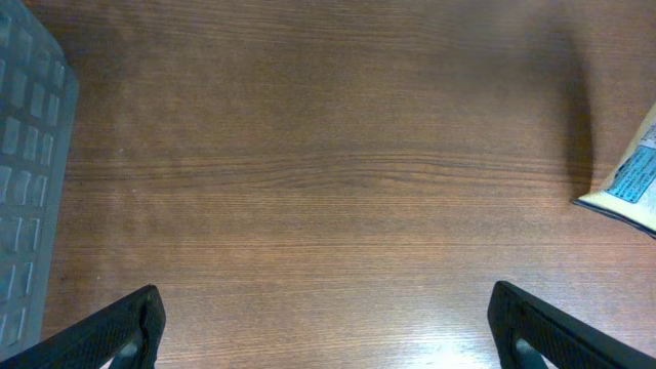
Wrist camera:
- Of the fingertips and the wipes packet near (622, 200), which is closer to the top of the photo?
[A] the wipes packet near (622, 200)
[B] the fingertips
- A
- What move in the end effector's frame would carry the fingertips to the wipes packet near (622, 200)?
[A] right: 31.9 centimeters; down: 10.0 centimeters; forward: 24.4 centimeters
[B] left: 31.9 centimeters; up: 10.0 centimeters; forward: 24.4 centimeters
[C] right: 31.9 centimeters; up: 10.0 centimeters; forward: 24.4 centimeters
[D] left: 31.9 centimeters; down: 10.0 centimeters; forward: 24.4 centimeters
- A
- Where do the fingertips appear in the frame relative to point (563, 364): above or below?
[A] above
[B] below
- A
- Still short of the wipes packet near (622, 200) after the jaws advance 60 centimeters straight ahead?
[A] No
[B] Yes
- A
